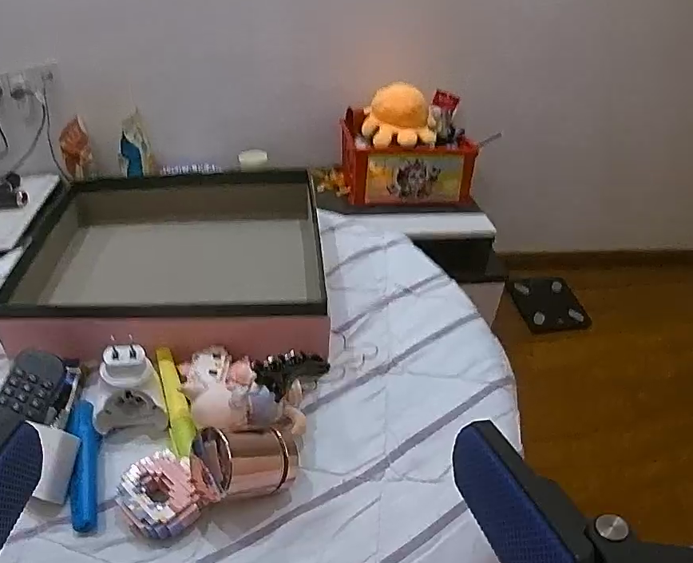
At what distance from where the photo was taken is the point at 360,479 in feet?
0.993

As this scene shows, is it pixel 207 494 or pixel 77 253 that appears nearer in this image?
pixel 207 494

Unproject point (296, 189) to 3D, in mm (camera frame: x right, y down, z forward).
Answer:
(-54, -102, 542)

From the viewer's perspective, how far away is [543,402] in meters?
1.271

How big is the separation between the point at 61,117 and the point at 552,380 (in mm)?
1587

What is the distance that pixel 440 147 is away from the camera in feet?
3.816

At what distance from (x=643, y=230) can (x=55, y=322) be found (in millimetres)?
2055

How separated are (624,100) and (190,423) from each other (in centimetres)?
169.4

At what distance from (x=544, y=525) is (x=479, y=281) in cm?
119.8

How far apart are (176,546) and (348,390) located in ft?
0.551

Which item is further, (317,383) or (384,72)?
(384,72)

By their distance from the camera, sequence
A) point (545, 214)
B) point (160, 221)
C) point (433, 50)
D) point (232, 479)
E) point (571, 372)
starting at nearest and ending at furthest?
point (232, 479), point (160, 221), point (433, 50), point (571, 372), point (545, 214)

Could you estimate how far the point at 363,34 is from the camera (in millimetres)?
1191

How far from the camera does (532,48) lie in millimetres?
1271

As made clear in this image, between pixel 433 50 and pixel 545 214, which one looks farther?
pixel 545 214

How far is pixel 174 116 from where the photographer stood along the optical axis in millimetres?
1231

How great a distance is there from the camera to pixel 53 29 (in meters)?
1.008

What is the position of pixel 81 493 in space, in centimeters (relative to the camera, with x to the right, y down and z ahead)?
(-16.1, 13.5, 25.6)

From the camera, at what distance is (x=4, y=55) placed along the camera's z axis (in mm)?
1006

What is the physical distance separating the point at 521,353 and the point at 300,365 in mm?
1225

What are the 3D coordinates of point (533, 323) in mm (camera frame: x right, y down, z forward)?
(610, 129, 1509)

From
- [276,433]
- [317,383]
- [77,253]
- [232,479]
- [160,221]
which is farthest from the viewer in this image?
[160,221]

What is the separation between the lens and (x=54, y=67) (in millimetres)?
1069
